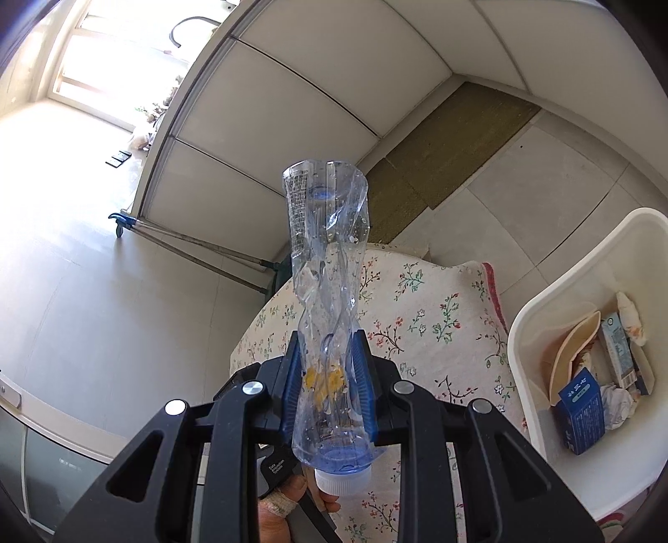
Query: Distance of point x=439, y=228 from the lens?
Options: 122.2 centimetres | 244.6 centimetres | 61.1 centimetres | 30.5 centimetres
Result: 61.1 centimetres
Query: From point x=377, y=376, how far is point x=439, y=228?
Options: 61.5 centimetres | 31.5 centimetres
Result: 61.5 centimetres
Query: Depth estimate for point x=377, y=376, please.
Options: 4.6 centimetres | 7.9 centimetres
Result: 7.9 centimetres
